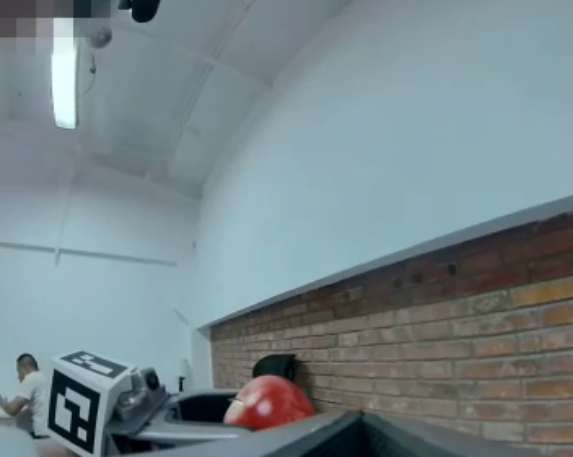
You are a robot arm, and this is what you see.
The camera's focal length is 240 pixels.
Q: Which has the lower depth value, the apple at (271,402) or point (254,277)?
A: the apple at (271,402)
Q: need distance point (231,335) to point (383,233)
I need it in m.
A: approximately 1.65 m
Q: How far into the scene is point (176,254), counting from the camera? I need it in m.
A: approximately 2.76 m
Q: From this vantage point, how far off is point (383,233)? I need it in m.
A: approximately 0.65 m
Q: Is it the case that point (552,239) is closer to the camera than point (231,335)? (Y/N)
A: Y
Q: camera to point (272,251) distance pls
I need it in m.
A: approximately 1.20 m
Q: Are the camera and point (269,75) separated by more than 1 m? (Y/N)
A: Y
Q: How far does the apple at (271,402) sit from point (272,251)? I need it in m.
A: approximately 1.02 m
